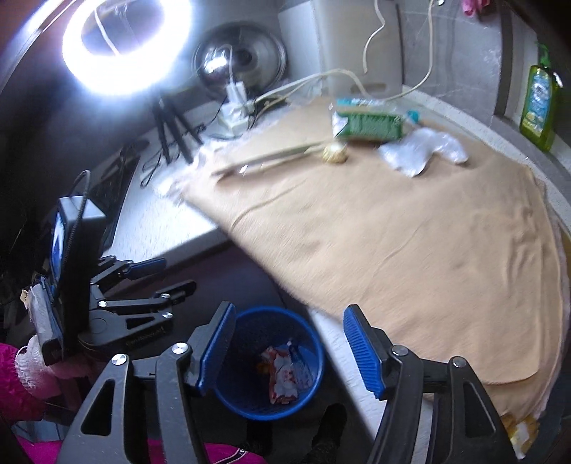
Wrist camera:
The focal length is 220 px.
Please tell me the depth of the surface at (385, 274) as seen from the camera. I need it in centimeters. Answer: roughly 18.1 cm
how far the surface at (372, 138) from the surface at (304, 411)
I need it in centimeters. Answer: roughly 95.4 cm
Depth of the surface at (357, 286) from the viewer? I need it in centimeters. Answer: roughly 18.2 cm
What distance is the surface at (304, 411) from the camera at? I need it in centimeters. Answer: roughly 73.0 cm
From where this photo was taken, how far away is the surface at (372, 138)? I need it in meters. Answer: roughly 0.290 m
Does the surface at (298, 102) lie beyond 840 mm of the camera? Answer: no
